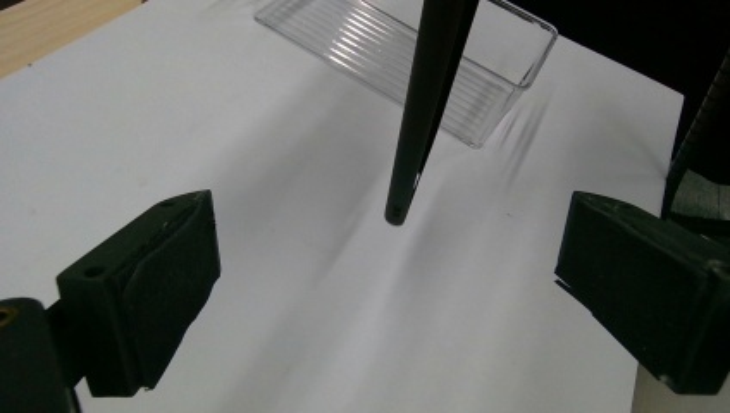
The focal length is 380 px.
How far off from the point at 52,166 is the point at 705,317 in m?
0.34

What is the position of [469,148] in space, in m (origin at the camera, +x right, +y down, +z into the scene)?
(0.092, -0.051, 0.330)

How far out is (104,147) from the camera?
0.877 ft

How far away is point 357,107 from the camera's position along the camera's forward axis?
330 millimetres

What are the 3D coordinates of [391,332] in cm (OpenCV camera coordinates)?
(1.7, 8.1, 24.0)

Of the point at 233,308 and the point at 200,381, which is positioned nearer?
the point at 200,381

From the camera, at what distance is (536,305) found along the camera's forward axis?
0.27 meters

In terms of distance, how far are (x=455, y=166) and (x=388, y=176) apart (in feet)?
0.20

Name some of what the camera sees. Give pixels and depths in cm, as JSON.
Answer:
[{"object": "case", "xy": [357, 43], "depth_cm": 36.8}]

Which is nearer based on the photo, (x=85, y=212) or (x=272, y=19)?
(x=85, y=212)

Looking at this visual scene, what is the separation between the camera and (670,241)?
0.225 feet

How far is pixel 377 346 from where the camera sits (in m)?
0.23

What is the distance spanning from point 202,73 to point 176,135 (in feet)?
0.23

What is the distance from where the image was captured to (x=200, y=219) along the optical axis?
0.08m

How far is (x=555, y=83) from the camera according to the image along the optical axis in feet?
1.30

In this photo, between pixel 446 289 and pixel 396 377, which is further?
pixel 446 289

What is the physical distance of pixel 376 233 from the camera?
273mm

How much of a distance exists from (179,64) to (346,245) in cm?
21.5
